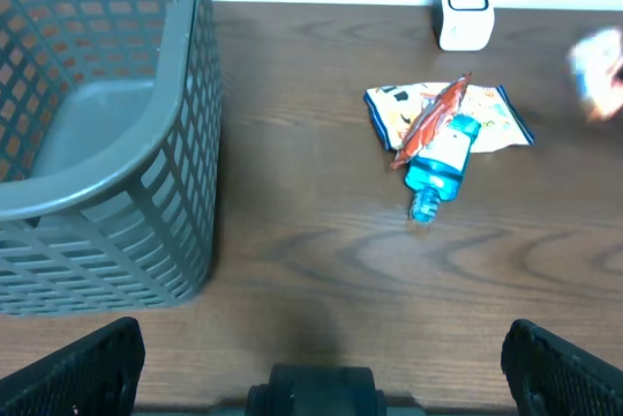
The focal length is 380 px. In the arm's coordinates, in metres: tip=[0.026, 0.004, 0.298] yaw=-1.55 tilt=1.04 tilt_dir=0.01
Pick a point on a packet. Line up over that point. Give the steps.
Packet: pixel (600, 69)
Where the gripper would land: below the image
Error right in the image ≈ 0.289 m
Error up in the image ≈ 0.302 m
Image right, in the arm's axes = (cos(yaw), sin(yaw)) = (cos(-1.55), sin(-1.55)) = (0.021, -1.000)
Image up, in the arm's axes = (-sin(yaw), cos(yaw)) = (1.000, 0.021)
Move = error right * image right + error up * image up = 0.289 * (0.021, -1.000) + 0.302 * (1.000, 0.021) = (0.308, -0.283) m
Goal = tip + move = (0.026, 0.004) + (0.308, -0.283) = (0.334, -0.279) m
Distance to move = sqrt(0.308^2 + (-0.283)^2) = 0.418 m
Already lined up (within 0.02 m)? 0.418 >= 0.02, so no
